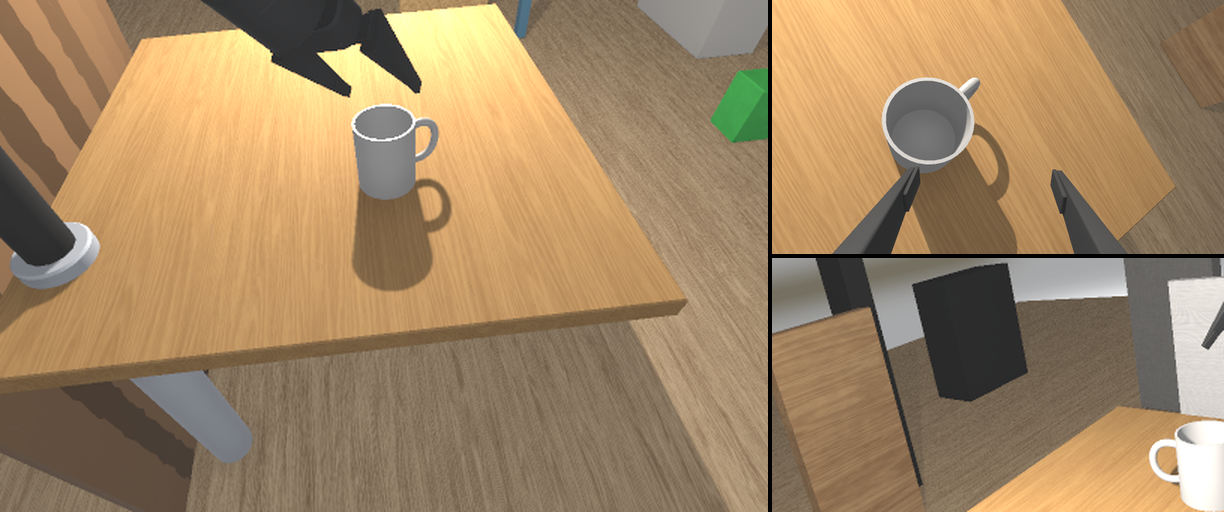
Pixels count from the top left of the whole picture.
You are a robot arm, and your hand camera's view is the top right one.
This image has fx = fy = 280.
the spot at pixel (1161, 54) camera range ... 145.4 centimeters
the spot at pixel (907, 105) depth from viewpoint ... 28.3 centimeters
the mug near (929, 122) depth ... 31.8 centimeters
